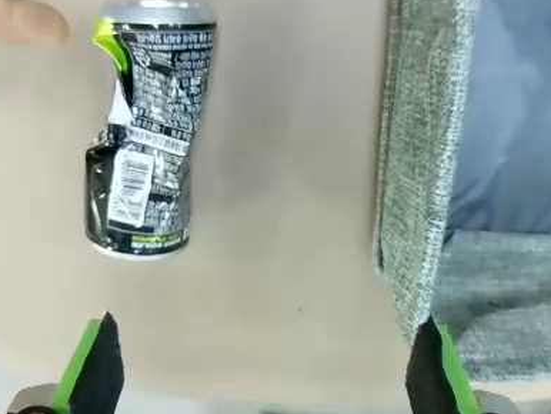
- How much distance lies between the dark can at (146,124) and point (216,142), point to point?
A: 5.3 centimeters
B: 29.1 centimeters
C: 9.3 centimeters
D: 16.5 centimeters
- A
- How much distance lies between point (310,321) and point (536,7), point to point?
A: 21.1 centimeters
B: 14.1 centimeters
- A
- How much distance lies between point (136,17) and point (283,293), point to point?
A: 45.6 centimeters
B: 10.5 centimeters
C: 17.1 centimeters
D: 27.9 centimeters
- C
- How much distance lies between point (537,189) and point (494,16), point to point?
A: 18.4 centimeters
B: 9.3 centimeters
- B
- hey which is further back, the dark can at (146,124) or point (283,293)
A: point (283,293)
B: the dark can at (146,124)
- A
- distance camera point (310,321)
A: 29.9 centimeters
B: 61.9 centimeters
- A
